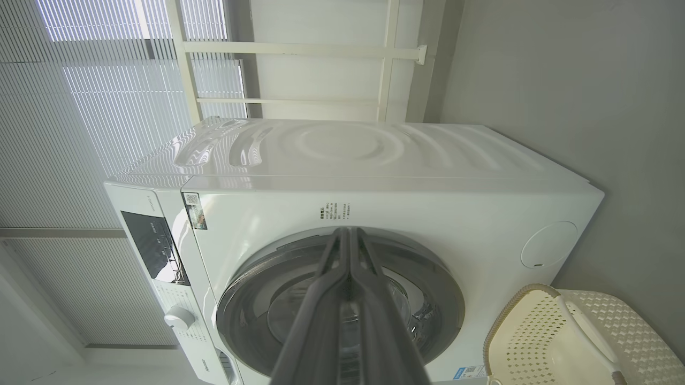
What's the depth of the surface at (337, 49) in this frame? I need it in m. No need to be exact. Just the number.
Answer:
1.01
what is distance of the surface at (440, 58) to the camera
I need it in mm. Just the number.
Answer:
951
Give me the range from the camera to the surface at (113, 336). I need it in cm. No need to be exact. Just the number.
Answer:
178
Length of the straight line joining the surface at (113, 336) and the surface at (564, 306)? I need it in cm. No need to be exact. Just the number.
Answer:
256
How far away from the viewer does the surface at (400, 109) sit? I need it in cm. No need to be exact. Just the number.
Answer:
115
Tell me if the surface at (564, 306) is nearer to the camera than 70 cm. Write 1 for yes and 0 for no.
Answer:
1
